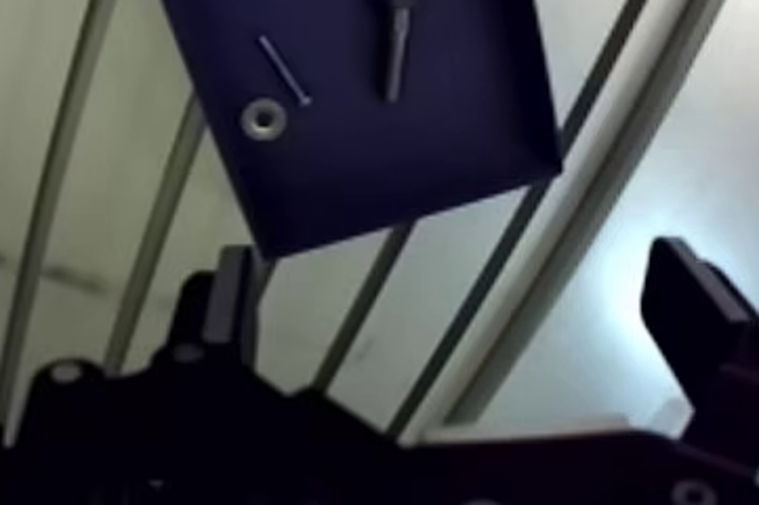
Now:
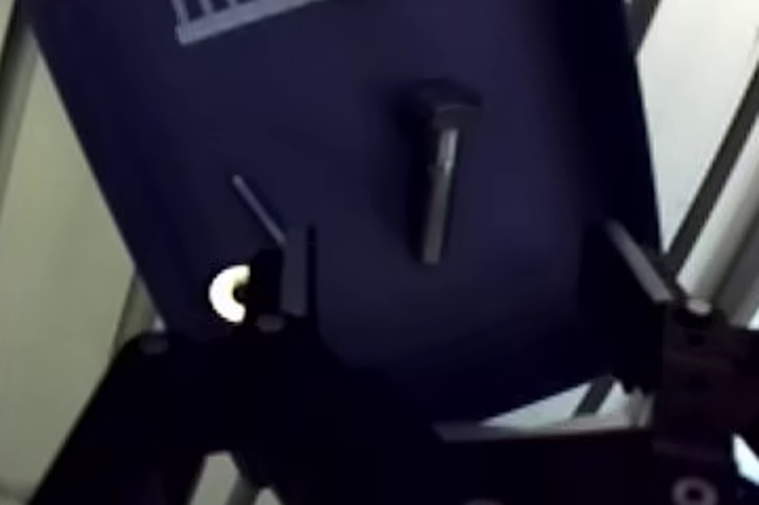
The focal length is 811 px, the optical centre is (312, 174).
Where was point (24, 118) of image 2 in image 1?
out of view
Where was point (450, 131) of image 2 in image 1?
[403, 9]
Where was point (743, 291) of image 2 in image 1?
[631, 145]
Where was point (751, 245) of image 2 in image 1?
[638, 111]
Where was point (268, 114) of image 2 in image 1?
out of view
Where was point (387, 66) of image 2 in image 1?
out of view
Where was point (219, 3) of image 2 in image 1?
out of view
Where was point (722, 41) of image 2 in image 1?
out of view
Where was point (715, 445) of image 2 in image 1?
on the gripper
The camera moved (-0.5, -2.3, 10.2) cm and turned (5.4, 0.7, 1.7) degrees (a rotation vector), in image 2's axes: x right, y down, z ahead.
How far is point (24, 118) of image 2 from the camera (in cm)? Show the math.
Same point in image 1: out of view, so can't triangulate
Depth ≈ 20.1 cm
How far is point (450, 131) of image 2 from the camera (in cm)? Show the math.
Same point in image 1: (403, 9)
Lens distortion: small
Without the rotation = (403, 9) rotated by (-5.4, -0.7, -1.7) degrees = (388, 85)
Disparity in x = 388 - 450 = -62 px
Pixels from centre = 388 - 312 = 76 px
Depth = (focal length × move right - pixels from centre × move ahead) / disparity = (811 × (-0.5) - 76 × 10.2) / (-62) = (-405.5 - 775.2) / (-62) = -1180.7 / (-62) = 19.0 cm
